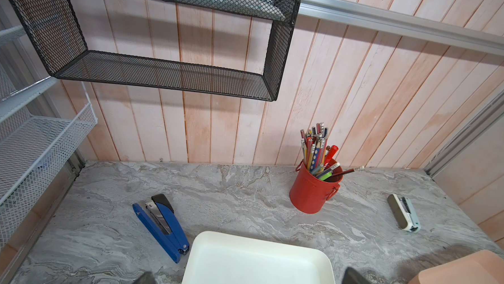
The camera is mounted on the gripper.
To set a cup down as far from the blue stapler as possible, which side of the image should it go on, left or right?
right
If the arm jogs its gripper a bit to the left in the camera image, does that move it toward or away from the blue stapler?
toward
